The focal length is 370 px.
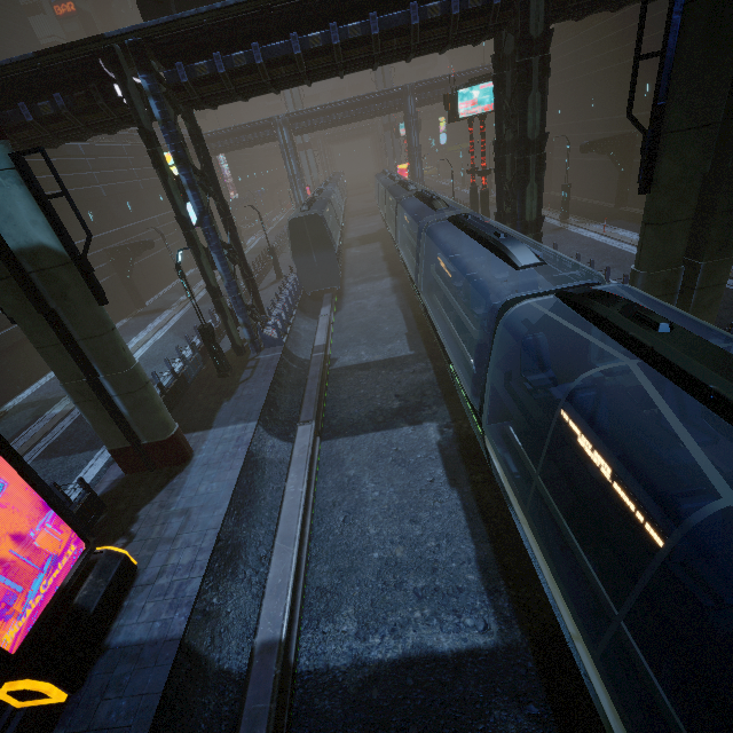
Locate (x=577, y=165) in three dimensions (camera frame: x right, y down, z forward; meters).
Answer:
(18.83, -17.91, 32.66)

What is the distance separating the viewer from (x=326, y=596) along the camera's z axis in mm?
8539

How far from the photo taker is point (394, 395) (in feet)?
48.4

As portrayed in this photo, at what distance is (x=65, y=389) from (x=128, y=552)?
4.78 meters

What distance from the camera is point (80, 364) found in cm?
974

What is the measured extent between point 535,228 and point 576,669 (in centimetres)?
1481

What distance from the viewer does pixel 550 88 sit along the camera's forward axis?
1367 inches

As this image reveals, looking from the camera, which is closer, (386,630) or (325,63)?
(386,630)

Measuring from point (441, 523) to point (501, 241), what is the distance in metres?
7.15

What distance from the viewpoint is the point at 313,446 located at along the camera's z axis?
12227 mm

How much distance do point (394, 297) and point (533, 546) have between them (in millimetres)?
19817

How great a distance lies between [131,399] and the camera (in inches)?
411

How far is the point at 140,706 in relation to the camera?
647cm

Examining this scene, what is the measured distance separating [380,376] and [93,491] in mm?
10684

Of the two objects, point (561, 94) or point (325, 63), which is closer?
point (325, 63)

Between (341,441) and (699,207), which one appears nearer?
(699,207)

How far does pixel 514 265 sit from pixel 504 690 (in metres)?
7.92

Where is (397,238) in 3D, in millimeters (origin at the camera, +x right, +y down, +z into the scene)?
(1909, -7742, 22219)

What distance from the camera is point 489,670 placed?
6805 mm

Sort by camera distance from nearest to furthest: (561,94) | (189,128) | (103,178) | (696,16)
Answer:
(696,16) < (189,128) < (103,178) < (561,94)

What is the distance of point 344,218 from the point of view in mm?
40469

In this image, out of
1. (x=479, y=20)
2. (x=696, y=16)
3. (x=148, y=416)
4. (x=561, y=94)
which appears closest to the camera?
(x=696, y=16)

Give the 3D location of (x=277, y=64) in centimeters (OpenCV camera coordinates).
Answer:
(-309, -1051, 1276)
